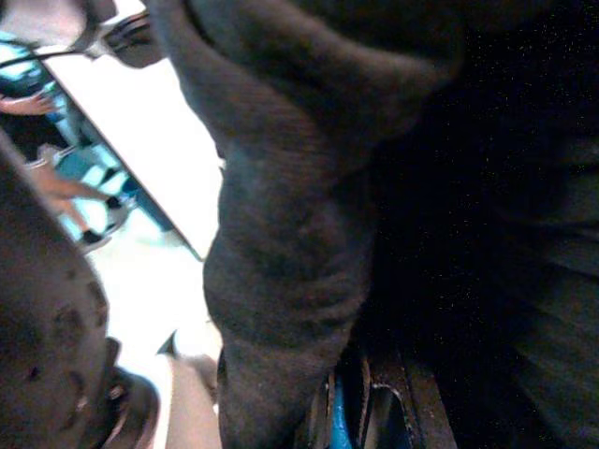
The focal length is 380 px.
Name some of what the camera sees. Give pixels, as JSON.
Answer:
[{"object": "hanger", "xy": [335, 424]}]

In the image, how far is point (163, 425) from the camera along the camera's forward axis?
0.256m

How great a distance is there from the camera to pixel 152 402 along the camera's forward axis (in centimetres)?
26.3
